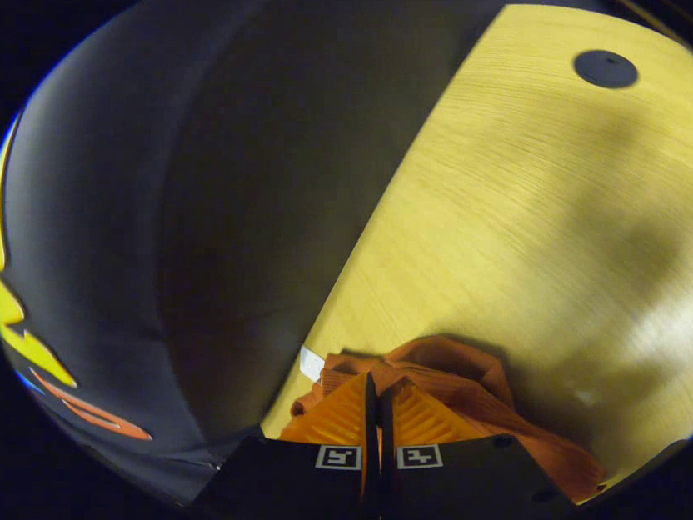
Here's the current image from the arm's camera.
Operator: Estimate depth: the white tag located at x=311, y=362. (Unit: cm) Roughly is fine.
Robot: Its depth is about 36 centimetres.
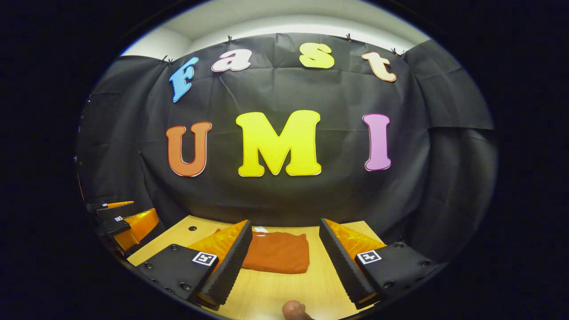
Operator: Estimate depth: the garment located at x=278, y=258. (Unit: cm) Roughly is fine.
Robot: Its depth is about 44 centimetres.
